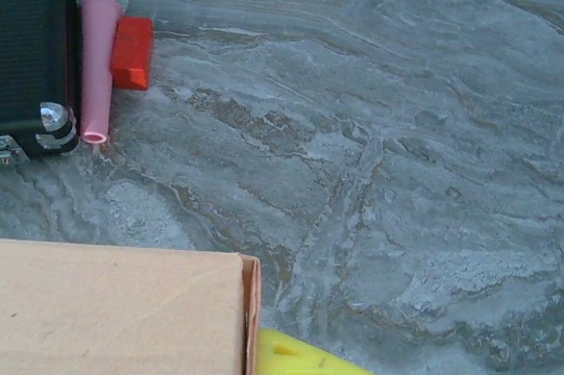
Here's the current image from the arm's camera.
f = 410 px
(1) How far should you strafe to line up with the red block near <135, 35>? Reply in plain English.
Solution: It's 9.0cm left.
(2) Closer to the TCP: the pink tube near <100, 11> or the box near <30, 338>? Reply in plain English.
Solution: It's the box that's closer.
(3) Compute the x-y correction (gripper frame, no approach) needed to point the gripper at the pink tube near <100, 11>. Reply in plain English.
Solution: The gripper should go 12.0cm left and 7.0cm up.
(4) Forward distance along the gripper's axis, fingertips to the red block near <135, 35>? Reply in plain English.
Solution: Close to 32.5cm.
